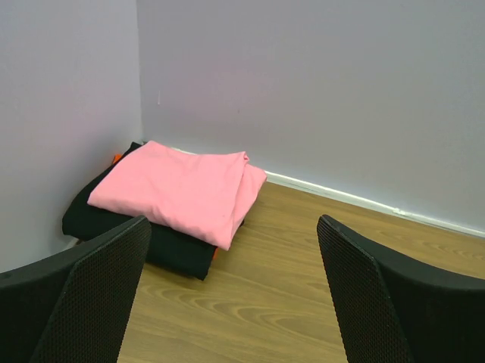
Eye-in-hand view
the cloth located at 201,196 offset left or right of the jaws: 6.3 centimetres to the left
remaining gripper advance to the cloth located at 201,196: 20.9 centimetres
